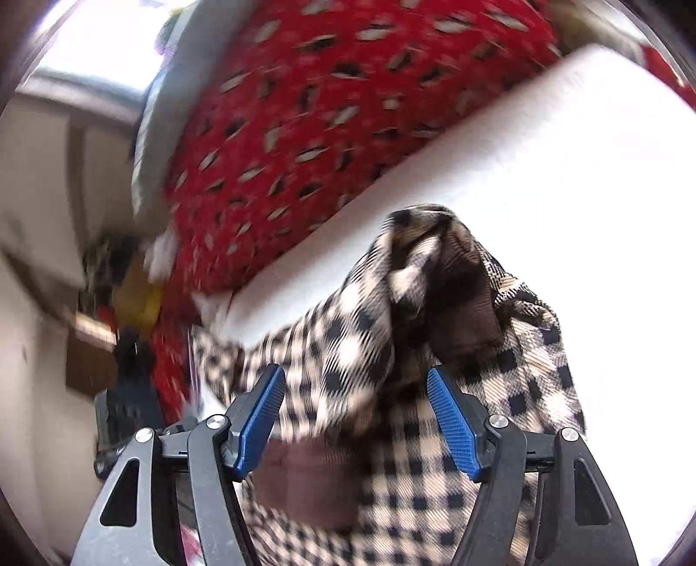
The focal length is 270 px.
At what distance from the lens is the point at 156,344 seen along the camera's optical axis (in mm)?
860

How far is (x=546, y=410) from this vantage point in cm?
9.7

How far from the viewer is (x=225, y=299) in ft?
2.29

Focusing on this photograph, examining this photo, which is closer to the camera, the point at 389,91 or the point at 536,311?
the point at 536,311

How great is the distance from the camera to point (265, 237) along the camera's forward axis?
0.49m

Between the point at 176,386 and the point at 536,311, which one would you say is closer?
the point at 536,311

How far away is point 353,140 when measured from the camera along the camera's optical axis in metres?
0.31

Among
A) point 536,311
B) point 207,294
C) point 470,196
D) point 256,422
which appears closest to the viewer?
point 256,422

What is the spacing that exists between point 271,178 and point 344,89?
18.4 cm

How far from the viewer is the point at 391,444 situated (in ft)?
0.54

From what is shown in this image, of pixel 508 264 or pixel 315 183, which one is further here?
pixel 315 183

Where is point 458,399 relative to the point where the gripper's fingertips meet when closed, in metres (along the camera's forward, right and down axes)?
(-0.044, 0.038, 0.001)

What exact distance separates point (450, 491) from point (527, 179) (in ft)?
0.72

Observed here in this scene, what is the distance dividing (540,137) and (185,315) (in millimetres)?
1105

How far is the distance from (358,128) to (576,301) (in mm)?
306

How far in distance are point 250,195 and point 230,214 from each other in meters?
0.07

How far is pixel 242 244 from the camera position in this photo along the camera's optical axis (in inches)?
20.46

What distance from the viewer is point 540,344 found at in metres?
0.11

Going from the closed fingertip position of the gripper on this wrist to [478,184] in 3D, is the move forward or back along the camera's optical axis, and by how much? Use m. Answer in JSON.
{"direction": "forward", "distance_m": 0.066}

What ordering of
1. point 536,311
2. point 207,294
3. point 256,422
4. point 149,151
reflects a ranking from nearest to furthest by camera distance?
point 256,422 < point 536,311 < point 149,151 < point 207,294

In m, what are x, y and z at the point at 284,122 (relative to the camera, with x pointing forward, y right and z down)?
(0.290, -0.086, -0.227)

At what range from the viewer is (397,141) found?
304mm

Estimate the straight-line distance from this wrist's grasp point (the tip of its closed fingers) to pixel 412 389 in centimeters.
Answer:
6.2

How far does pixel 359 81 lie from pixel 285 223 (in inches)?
11.12

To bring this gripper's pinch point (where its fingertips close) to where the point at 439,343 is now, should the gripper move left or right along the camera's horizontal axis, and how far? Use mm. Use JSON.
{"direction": "right", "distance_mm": 50}

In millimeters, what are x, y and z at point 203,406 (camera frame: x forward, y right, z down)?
(579, -381, 289)

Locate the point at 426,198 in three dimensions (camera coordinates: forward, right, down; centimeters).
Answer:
(24.5, 7.6, -9.6)
